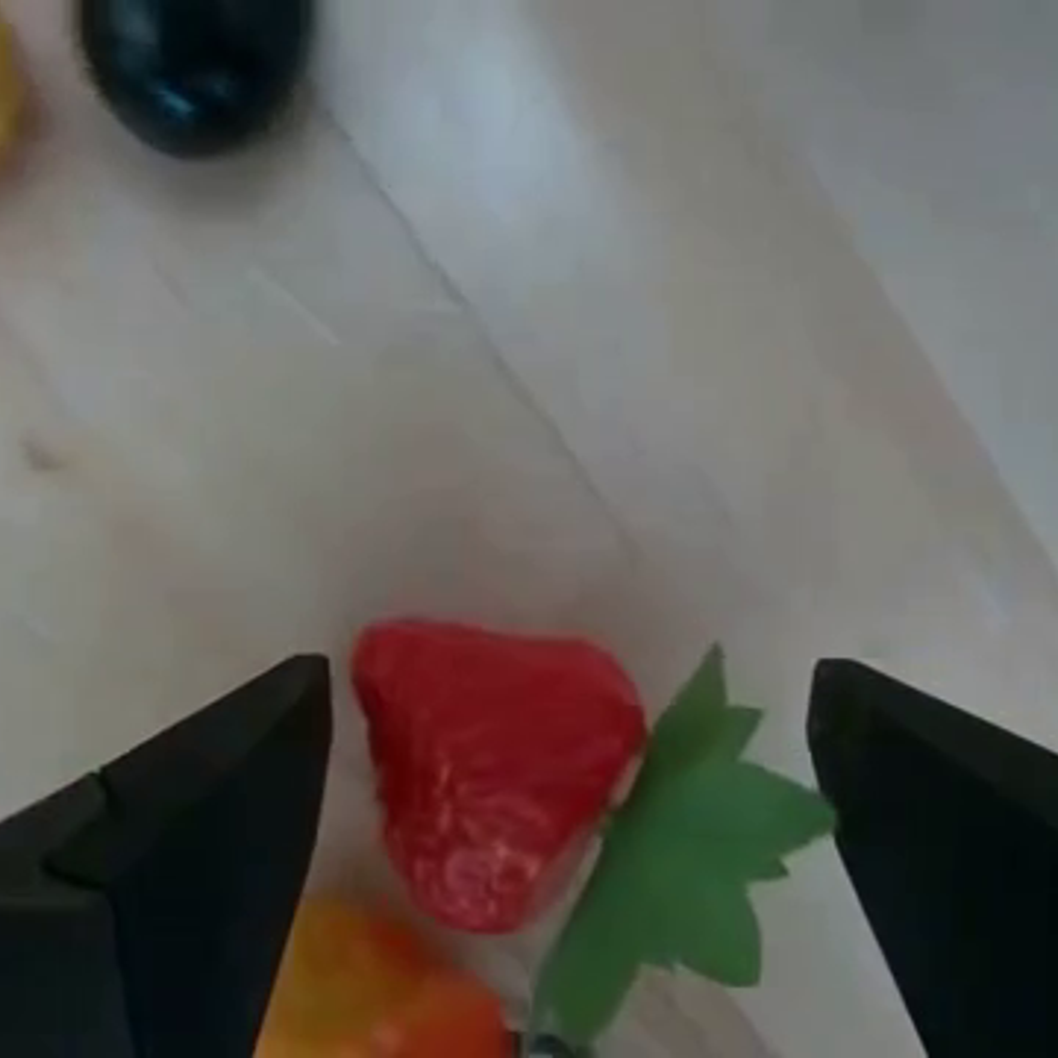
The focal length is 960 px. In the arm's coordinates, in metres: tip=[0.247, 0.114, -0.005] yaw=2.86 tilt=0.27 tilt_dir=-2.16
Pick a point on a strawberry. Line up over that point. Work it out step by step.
Strawberry: at (489, 765)
Going straight down, the gripper lands at: (575, 695)
Offset right in the image ≈ -0.010 m
Offset up in the image ≈ -0.004 m
Image right, in the arm's axes = (cos(yaw), sin(yaw)) = (cos(2.86), sin(2.86)) = (-0.961, 0.278)
Image up, in the arm's axes = (-sin(yaw), cos(yaw)) = (-0.278, -0.961)
Move = offset right * image right + offset up * image up = -0.010 * (-0.961, 0.278) + (-0.004) * (-0.278, -0.961) = (0.011, 0.001) m
New position = tip + move = (0.247, 0.114) + (0.011, 0.001) = (0.258, 0.115) m
Length of the move = sqrt(0.011^2 + 0.001^2) = 0.011 m
Lined up before the move (within 0.02 m)? 0.011 < 0.02, so yes
